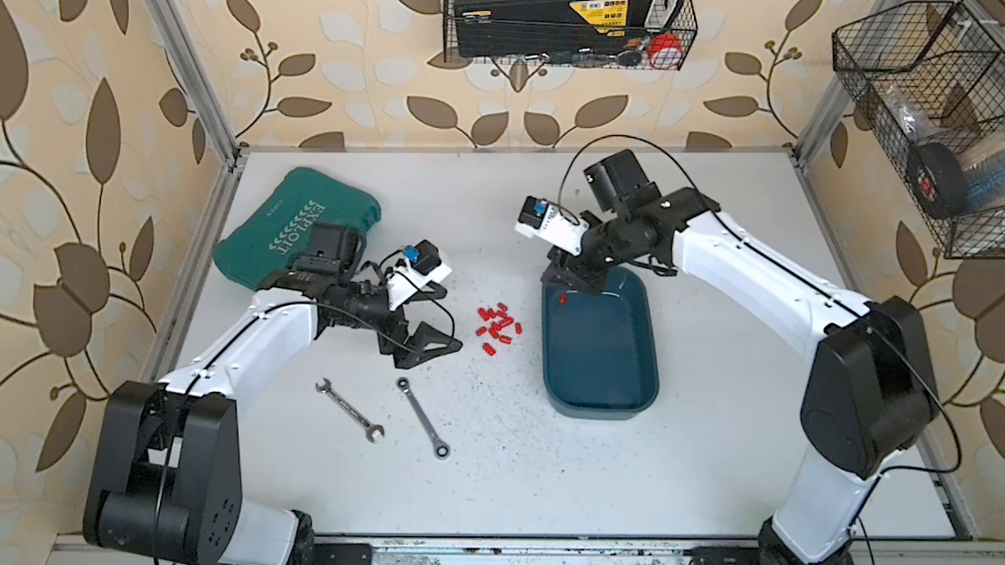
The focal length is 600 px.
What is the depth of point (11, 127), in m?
0.705
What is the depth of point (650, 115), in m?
1.200
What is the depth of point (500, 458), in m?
0.852
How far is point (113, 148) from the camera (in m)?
0.920
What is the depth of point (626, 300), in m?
0.991
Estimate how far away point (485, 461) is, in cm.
84.9
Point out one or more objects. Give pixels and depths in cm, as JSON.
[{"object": "black yellow tool case", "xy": [605, 15], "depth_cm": 84.8}, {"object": "black tape roll", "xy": [938, 179], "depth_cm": 67.9}, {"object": "red round tape measure", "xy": [664, 49], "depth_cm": 87.8}]
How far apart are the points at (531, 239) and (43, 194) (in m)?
0.627
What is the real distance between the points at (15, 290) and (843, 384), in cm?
87.2
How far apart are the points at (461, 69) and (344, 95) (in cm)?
23.5
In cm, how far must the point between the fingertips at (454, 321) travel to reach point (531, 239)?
15.7
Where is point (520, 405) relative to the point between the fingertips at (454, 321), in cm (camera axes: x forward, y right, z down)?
7.5, 9.6, 13.8
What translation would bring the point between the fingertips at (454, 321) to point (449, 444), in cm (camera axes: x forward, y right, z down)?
4.5, -0.8, 18.4
